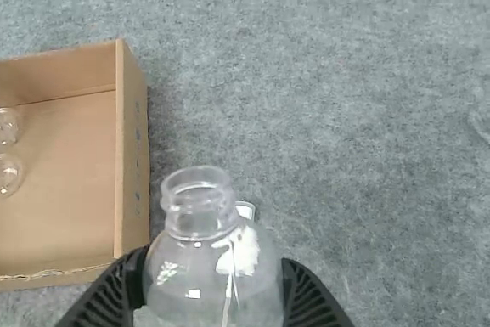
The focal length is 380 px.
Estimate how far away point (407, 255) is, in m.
0.250
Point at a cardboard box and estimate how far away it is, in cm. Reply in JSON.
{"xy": [77, 213], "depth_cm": 29.1}
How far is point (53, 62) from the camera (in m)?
0.294
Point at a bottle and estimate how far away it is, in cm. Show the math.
Position in the image: (213, 273)
Endpoints: (149, 286), (281, 286)
Size in the image = 281 - 149 = 132 px
True size ≈ 4.2 cm
Depth = focal length * true size / size in the image = 380 * 4.2 / 132 = 12.1 cm
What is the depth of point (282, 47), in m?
0.327
